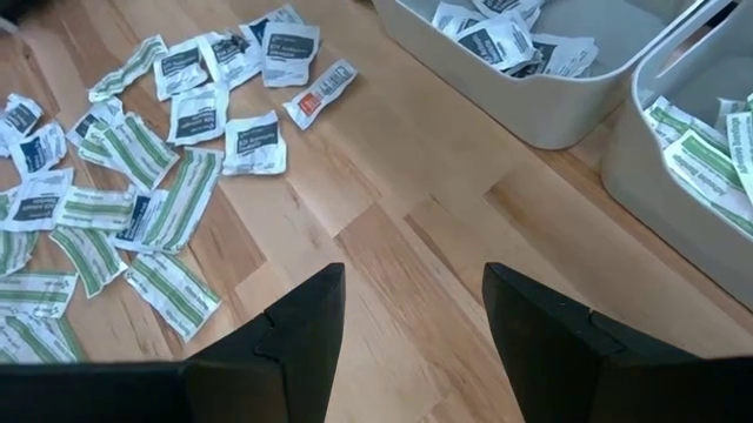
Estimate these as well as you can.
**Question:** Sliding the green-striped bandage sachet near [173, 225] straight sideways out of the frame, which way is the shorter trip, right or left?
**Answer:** left

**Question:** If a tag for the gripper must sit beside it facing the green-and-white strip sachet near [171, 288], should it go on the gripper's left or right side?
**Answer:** left

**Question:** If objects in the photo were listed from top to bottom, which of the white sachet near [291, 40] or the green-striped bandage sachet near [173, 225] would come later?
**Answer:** the green-striped bandage sachet

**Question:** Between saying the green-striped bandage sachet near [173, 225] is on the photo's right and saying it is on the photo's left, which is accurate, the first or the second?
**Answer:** the second

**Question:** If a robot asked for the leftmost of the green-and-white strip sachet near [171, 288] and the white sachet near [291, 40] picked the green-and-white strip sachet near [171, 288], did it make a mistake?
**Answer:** no

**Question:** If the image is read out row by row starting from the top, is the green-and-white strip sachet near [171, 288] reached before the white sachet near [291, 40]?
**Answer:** no

